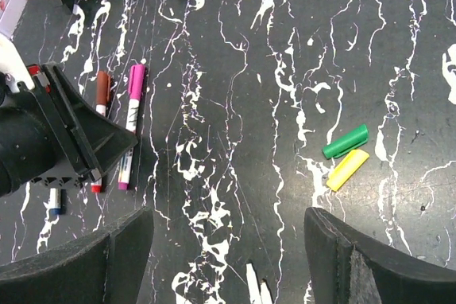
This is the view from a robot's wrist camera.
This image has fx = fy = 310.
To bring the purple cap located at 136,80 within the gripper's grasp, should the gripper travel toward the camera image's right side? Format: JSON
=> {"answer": "no"}
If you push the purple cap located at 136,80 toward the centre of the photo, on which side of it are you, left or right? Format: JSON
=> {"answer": "left"}
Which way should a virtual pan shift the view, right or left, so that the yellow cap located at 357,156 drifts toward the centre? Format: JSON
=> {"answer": "right"}
